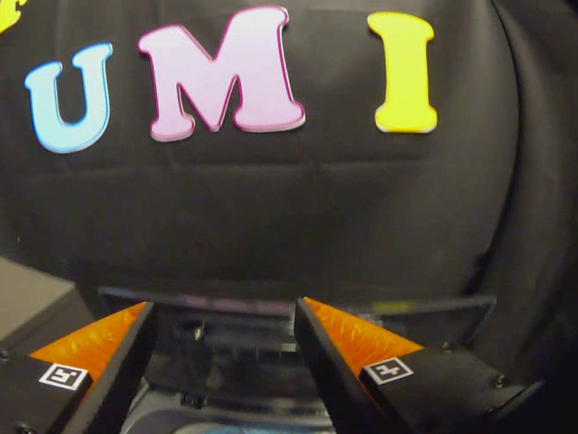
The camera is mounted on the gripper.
* **camera depth of pixel 333,182 (cm):** 62.2
* **measured depth of pixel 17,108 (cm):** 50.6
* **est. distance pixel 17,108 to pixel 173,153 (cm):** 59.2
* **depth at pixel 345,26 (cm):** 47.3
* **pixel 345,26 to pixel 347,88 dist (cm):** 16.5
* **pixel 226,37 to pixel 333,182 straight line (cm):** 42.9
